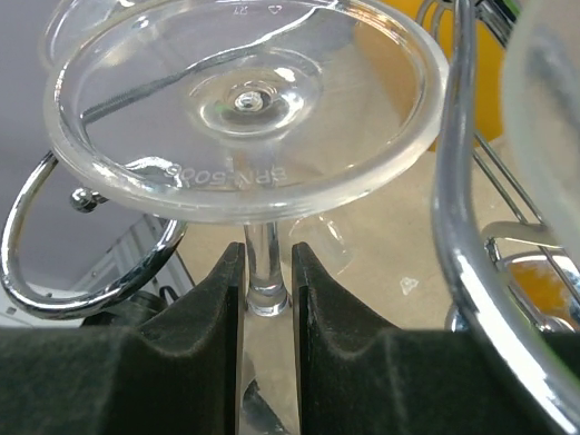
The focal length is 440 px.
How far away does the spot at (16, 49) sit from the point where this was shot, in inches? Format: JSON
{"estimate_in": 19.0}
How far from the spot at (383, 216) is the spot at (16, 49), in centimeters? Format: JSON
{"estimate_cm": 45.6}
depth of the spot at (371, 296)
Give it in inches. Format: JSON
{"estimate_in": 16.5}
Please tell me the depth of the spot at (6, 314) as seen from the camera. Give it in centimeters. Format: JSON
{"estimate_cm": 36.7}
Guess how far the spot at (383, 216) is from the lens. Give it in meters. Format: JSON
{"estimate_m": 0.461}
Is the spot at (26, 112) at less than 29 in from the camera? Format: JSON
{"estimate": true}
